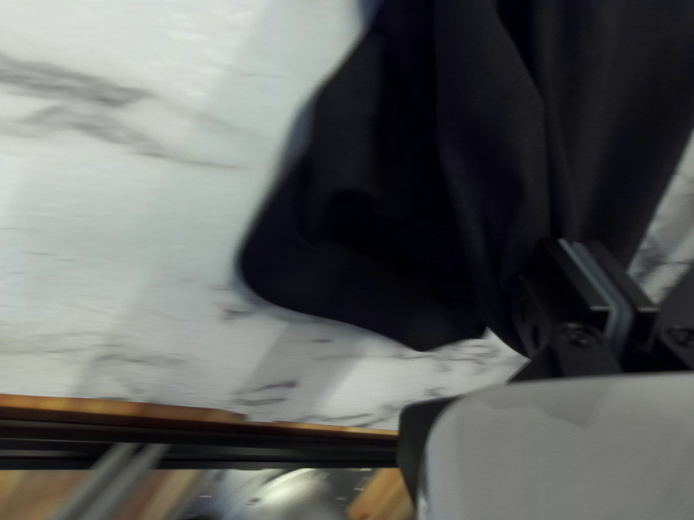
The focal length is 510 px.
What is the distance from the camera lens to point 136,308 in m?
0.240

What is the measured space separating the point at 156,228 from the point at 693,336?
0.650ft

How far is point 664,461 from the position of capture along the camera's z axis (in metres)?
0.063

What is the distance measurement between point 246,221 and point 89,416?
129 mm

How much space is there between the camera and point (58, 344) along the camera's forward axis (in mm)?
229

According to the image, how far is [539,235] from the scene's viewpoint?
177 mm

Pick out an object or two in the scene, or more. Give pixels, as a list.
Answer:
- t-shirt (489,144)

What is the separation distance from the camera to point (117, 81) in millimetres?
186

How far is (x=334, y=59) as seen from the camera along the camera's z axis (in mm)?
226

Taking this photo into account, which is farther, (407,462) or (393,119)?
(393,119)

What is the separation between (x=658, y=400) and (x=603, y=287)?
53 millimetres

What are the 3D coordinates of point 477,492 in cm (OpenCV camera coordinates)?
(1.6, 2.9, 6.3)

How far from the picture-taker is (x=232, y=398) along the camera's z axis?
0.309 meters

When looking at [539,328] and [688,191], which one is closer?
[539,328]

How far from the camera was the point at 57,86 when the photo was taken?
0.582ft

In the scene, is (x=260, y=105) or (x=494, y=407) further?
(x=260, y=105)

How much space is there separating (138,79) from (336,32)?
8.4 centimetres

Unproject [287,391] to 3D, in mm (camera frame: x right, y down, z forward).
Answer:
(-39, 86, 334)
